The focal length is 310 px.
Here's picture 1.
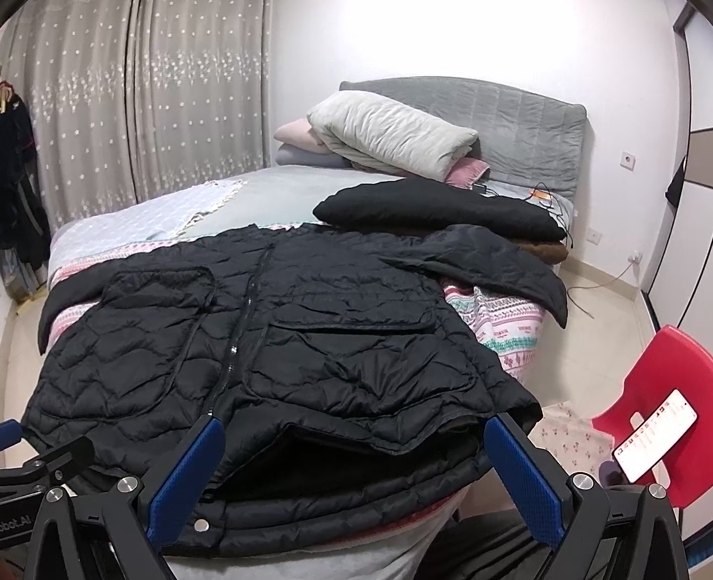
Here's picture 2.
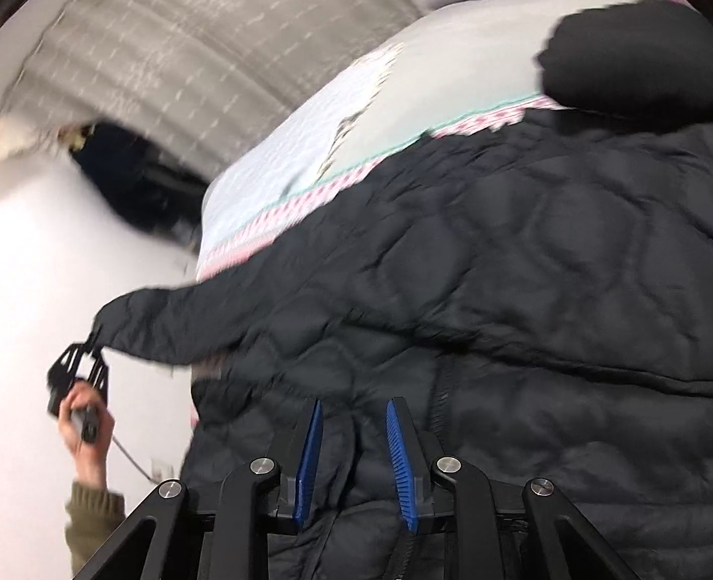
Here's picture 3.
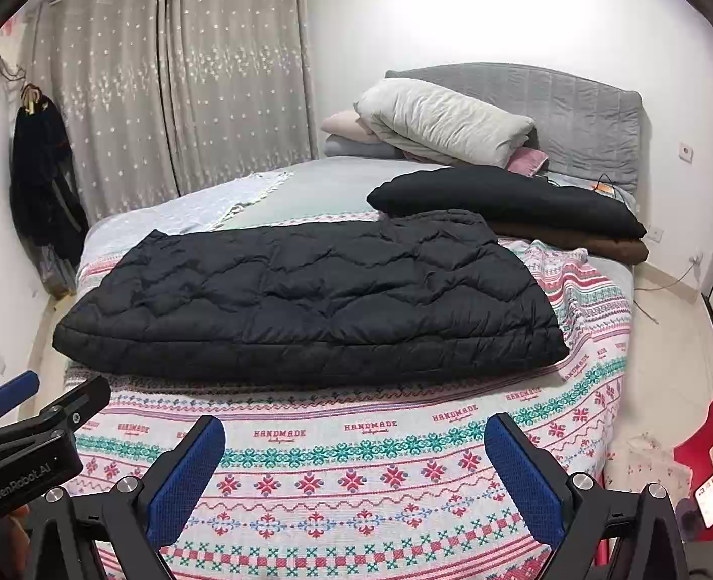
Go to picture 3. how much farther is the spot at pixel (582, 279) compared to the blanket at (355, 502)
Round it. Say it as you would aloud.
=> Twenty-three centimetres
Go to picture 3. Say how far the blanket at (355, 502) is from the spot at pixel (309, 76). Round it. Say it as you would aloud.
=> Three hundred forty-three centimetres
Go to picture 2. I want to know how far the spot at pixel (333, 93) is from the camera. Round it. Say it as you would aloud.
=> Ninety-seven centimetres
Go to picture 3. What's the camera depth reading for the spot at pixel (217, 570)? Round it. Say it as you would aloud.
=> Twelve centimetres
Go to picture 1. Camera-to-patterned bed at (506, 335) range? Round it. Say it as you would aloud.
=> Forty-four centimetres
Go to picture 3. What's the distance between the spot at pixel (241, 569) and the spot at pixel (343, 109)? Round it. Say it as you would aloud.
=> Three hundred fourteen centimetres
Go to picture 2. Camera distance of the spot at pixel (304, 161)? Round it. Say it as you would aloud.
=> Seventy centimetres
